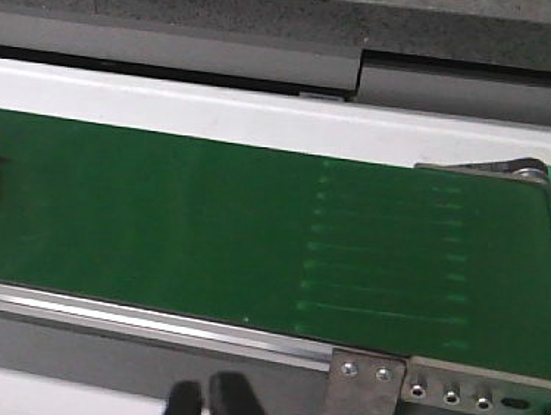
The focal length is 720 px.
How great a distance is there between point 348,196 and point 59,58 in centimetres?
34.8

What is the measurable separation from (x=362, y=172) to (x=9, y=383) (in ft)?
0.769

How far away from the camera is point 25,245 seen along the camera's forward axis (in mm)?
366

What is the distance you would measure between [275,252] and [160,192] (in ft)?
0.260

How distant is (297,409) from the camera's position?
0.370 metres

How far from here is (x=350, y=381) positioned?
341 mm

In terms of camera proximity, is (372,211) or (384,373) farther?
(372,211)

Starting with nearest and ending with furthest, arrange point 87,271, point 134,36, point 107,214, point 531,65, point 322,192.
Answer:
1. point 87,271
2. point 107,214
3. point 322,192
4. point 531,65
5. point 134,36

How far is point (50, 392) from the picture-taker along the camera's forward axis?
1.241 feet

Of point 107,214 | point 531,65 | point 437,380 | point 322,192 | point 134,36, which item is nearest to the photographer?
point 437,380

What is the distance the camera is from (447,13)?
1.838 feet

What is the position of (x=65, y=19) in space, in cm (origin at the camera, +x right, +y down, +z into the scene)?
(-17.9, -16.0, 61.2)

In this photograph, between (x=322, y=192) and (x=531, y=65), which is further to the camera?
(x=531, y=65)

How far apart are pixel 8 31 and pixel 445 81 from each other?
0.375 m

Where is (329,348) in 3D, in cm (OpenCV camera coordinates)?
(2.5, 6.5, 33.5)

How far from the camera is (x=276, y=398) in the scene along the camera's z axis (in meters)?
0.368

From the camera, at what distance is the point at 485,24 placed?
56.0 cm

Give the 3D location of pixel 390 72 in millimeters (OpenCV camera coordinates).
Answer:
(93, -110, 613)

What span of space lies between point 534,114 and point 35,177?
0.409 meters

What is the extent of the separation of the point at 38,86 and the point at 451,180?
0.369 metres

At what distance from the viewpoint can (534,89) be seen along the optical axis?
0.606 metres

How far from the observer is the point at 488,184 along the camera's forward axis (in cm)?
43.7

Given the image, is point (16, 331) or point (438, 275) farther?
point (16, 331)
